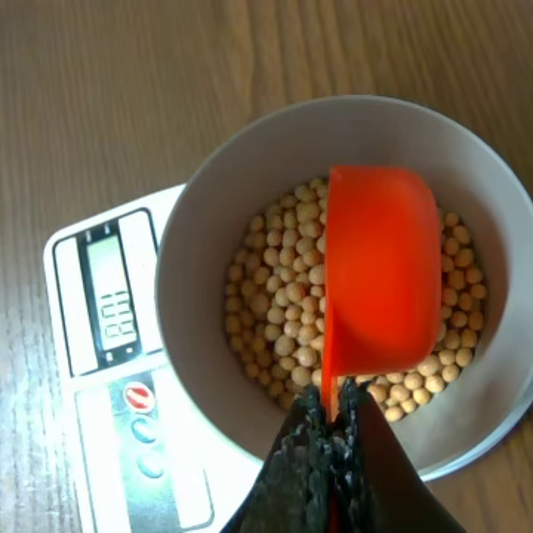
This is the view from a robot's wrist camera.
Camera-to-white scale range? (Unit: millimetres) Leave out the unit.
199
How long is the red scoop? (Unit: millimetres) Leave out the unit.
58
